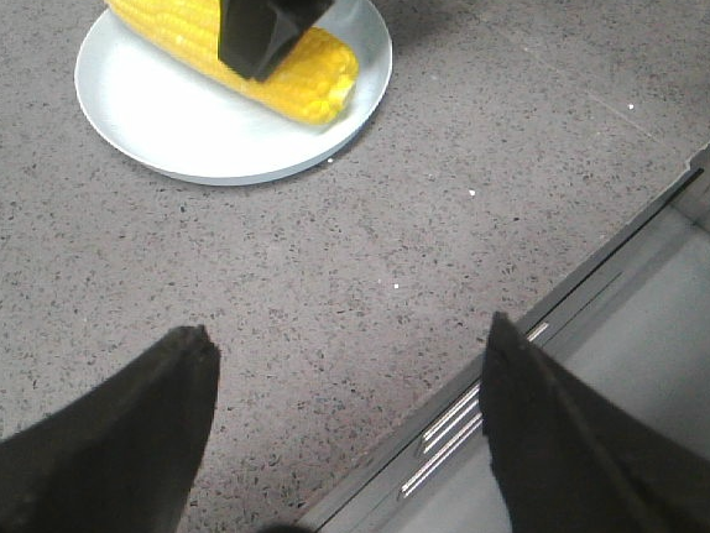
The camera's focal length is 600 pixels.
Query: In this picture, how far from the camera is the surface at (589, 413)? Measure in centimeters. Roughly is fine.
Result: The surface at (589, 413) is at a depth of 9 cm.
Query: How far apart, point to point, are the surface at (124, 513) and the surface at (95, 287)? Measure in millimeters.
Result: The surface at (124, 513) and the surface at (95, 287) sit about 235 mm from each other.
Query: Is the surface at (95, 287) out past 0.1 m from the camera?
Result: yes
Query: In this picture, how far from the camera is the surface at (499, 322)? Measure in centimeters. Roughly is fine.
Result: The surface at (499, 322) has a depth from the camera of 12 cm.
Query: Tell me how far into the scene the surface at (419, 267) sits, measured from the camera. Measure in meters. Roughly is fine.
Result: Looking through the camera, the surface at (419, 267) is about 0.31 m away.
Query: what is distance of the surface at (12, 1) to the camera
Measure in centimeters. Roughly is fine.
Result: Looking through the camera, the surface at (12, 1) is about 40 cm away.
